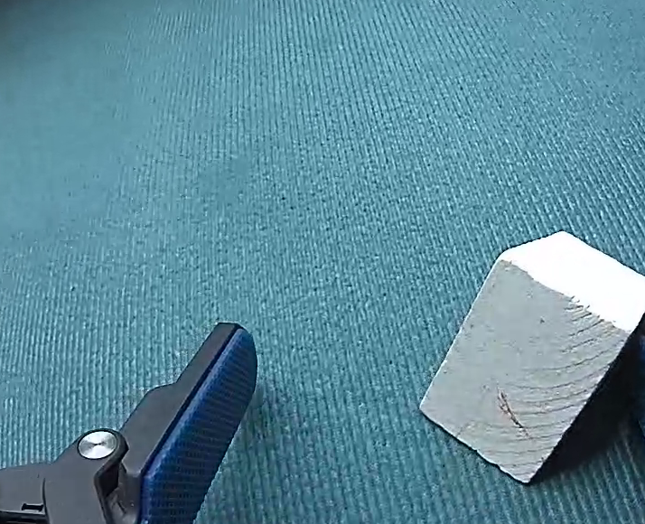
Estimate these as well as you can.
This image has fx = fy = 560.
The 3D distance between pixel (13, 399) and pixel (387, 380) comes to 10.9 centimeters.
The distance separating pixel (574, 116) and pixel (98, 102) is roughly 17.5 centimeters.
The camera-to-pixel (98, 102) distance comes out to 20.3 centimeters.
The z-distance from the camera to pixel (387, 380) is 12.3 centimeters.
